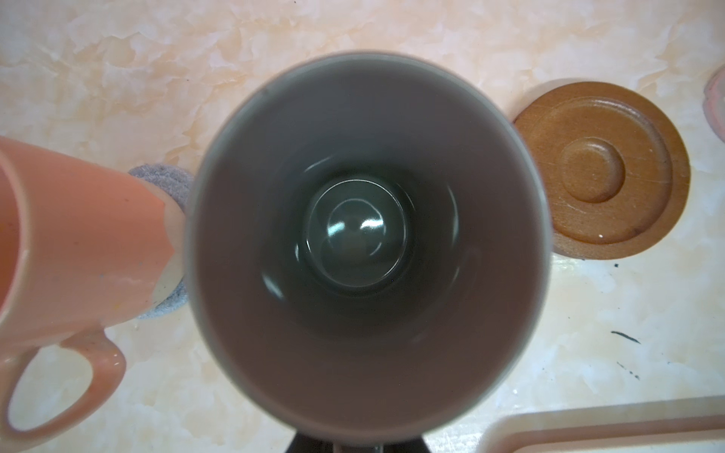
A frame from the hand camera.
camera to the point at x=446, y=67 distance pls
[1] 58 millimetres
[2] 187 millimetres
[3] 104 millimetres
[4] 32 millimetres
[2] 187 millimetres

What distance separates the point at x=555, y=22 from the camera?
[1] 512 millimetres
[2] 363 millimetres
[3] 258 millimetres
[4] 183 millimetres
[4] 183 millimetres

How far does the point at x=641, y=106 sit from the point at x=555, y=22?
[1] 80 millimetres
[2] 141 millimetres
[1] 80 millimetres

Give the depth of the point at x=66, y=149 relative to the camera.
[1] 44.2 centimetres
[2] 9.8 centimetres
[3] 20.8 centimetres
[3] 20.8 centimetres

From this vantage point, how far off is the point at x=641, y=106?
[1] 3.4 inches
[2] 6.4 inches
[2] 6.4 inches

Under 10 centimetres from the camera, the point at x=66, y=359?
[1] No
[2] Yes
[1] No

